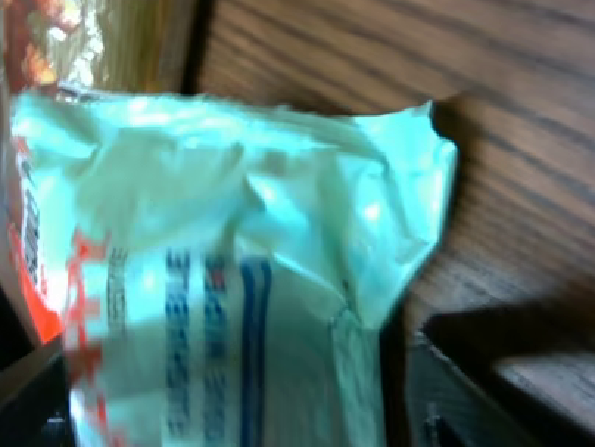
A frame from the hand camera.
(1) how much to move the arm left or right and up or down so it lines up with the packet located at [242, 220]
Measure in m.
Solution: left by 0.001 m, up by 0.032 m
